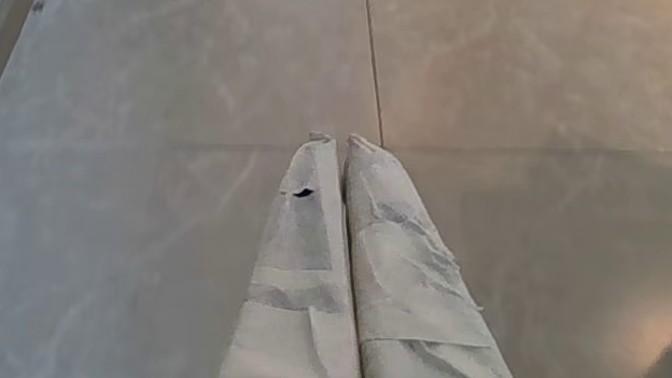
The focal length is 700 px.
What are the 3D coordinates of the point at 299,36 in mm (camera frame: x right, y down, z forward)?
(-66, -259, 1188)

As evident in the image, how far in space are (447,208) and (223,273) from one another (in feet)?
1.026

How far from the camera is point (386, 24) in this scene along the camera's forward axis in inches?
48.16

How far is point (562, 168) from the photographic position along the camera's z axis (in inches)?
40.18

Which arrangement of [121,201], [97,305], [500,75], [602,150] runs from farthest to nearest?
[500,75] > [602,150] > [121,201] > [97,305]

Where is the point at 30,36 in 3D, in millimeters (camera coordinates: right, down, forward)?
(-522, -260, 1147)

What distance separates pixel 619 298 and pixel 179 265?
21.40 inches

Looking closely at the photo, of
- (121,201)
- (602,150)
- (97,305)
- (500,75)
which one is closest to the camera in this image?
(97,305)

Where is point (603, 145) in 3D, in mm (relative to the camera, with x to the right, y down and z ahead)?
(384, -62, 1058)

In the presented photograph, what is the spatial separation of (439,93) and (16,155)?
644 mm

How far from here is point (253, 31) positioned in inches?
46.68

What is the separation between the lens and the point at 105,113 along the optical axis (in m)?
1.035

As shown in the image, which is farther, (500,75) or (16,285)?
(500,75)

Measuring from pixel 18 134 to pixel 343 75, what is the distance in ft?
1.658

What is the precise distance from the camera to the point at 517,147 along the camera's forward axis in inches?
41.11

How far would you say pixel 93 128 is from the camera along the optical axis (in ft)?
3.323

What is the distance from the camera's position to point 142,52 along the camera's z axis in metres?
1.135

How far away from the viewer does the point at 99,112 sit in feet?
3.404

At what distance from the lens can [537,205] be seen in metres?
0.975

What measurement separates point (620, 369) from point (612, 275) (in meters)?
0.131

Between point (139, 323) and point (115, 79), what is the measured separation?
0.450m

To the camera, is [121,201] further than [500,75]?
No
